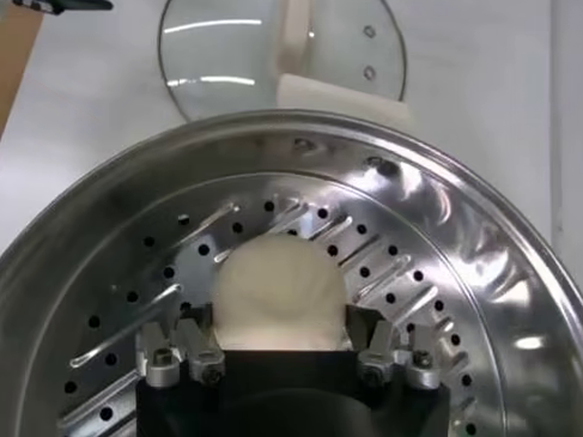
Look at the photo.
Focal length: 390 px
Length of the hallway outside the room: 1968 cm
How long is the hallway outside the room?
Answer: The hallway outside the room is 1968 cm long.
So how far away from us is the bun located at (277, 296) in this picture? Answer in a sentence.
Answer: It's about 22.2 centimeters away.
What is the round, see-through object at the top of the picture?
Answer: It is a glass lid with a pale handle.
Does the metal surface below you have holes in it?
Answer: Yes, it does.
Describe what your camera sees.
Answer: Your gripper is at the bottom of the view, with a pale, rounded bun between its jaws, over a shiny metal steamer tray with holes and raised ridges. Beyond the tray, a glass lid with a pale handle lies on a whitish surface.
